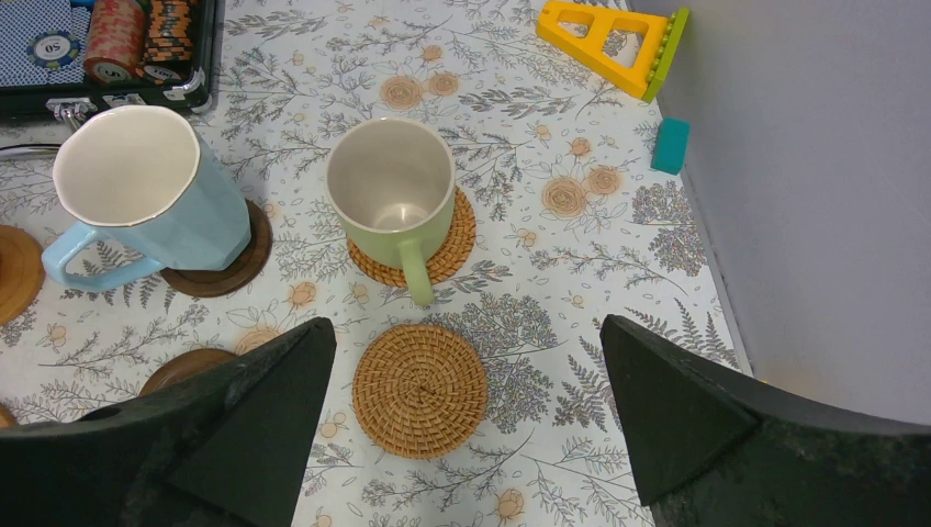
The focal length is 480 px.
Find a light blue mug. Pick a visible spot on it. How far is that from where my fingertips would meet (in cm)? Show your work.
Where the fingertips would meet: pixel (467, 327), depth: about 14.9 cm
Light blue mug: pixel (149, 194), depth: about 30.8 cm
Ahead = object depth - fingertip depth = 30.8 - 14.9 = 15.9 cm
Right of the fingertips: about -20.9 cm
Down from the fingertips: about -6.7 cm
Total distance = sqrt(ahead^2 + right^2 + down^2) = sqrt(15.9^2 + (-20.9)^2 + (-6.7)^2) = 27.1 cm
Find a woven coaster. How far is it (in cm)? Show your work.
Position in the image: (422, 381)
Edge pixels: (352, 391), (486, 391)
Size in the image = 486 - 352 = 134 px
Actual size: about 9.8 cm
Distance = focal length * actual size / size in the image = 480 * 9.8 / 134 = 35.1 cm
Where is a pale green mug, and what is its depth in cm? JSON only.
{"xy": [389, 165], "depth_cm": 33.5}
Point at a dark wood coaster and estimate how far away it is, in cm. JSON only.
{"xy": [204, 284], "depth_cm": 36.8}
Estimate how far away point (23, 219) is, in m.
0.386
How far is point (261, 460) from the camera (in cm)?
9.9
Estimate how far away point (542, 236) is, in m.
0.404
